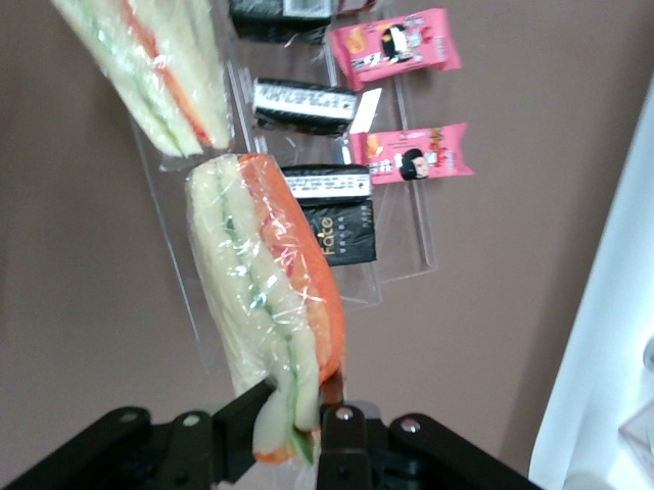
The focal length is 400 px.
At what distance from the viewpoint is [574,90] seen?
1.520ft

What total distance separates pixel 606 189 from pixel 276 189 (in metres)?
0.499

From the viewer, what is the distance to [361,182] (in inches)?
11.66

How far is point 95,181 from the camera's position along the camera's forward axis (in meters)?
0.400

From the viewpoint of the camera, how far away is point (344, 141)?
1.213 ft

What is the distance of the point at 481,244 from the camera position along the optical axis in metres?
0.477

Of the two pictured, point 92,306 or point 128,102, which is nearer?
point 128,102

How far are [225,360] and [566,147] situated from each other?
1.573ft

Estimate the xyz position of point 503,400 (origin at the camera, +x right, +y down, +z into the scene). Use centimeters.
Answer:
(22.8, 20.6, 51.9)

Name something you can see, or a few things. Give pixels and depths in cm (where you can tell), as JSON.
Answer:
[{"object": "black boxes", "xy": [327, 218], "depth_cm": 32.2}, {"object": "acrylic stand", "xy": [409, 256]}, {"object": "sandwich", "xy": [261, 296], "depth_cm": 14.4}]

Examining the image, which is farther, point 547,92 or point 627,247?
point 627,247

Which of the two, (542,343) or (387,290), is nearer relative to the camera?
(387,290)

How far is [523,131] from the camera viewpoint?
18.18 inches

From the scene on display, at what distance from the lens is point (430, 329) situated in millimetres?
485

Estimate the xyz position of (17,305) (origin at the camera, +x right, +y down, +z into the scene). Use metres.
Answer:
(-0.329, 0.063, 0.409)

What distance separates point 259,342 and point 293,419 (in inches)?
1.14

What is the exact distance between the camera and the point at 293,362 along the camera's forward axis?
0.135 m

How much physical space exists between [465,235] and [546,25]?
256mm
